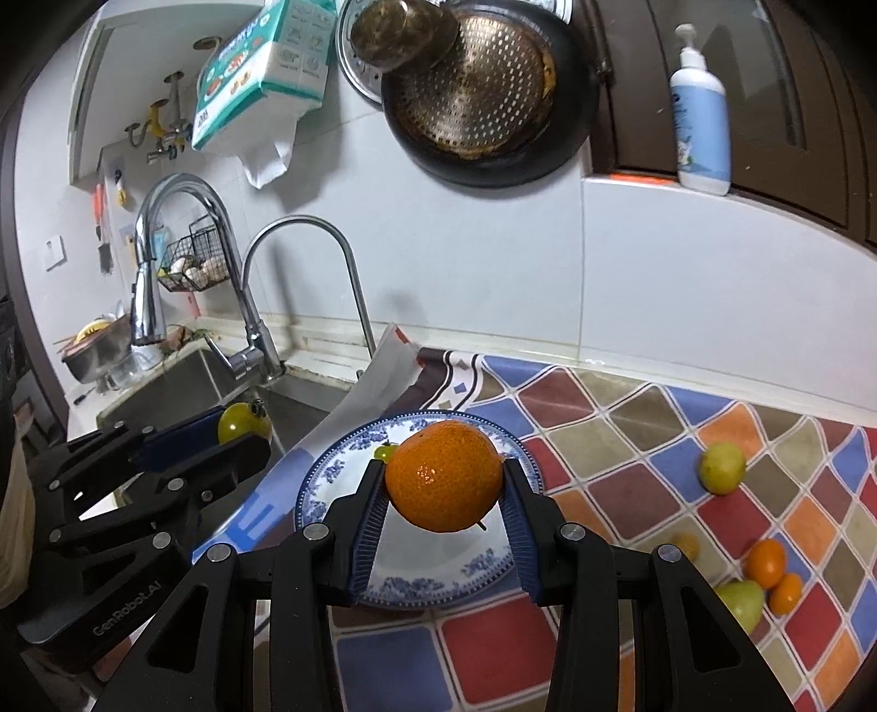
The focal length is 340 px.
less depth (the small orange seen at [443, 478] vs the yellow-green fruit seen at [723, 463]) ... the small orange
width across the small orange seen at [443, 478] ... 3.7 cm
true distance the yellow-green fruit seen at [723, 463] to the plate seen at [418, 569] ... 26.7 cm
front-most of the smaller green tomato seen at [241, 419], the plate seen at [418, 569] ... the smaller green tomato
